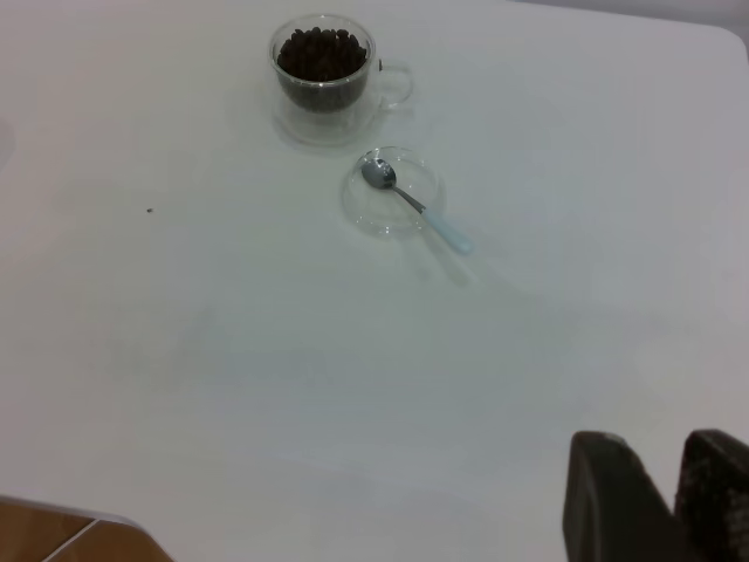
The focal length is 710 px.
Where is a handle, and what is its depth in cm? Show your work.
Location: (461, 245)
Opposite edges: (422, 212), (471, 252)
Span in pixels = sqrt((471 - 422)^2 + (252 - 212)^2) = 63 px
Physical span: about 5.3 cm
Distance = focal length * physical span / span in pixels = 710 * 5.3 / 63 = 59.7 cm
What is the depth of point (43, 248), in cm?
55.6
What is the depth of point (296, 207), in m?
0.58
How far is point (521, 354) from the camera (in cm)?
51.7
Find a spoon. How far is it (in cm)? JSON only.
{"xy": [378, 172], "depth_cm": 59.9}
